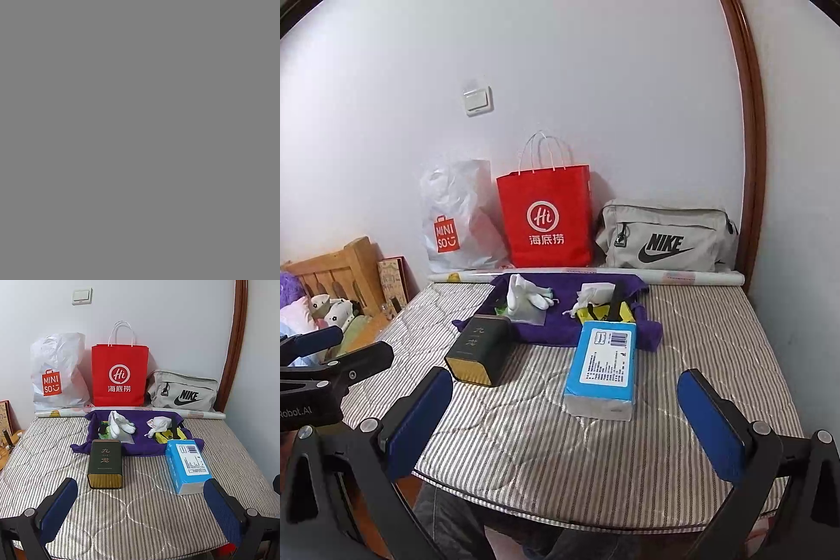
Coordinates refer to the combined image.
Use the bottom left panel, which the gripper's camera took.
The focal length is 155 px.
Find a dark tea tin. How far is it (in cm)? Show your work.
Pixel: (105, 464)
Edge pixels: (88, 464), (121, 464)
Size in the image = 121 - 88 = 33 px
Real size ~ 7.8 cm
Depth = focal length * real size / size in the image = 155 * 7.8 / 33 = 36.6 cm
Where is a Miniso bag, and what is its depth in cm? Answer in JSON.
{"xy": [58, 374], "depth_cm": 49.1}
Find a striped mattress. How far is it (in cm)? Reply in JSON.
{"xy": [118, 512], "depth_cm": 31.6}
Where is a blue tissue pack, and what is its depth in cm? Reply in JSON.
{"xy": [187, 466], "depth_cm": 37.0}
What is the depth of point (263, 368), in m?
0.510
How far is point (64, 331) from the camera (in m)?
0.522
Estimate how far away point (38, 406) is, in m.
0.561
